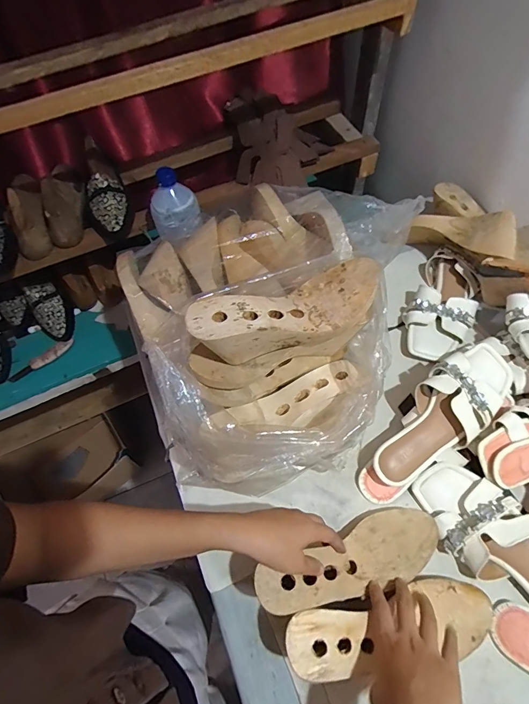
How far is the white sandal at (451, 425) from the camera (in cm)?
52.3
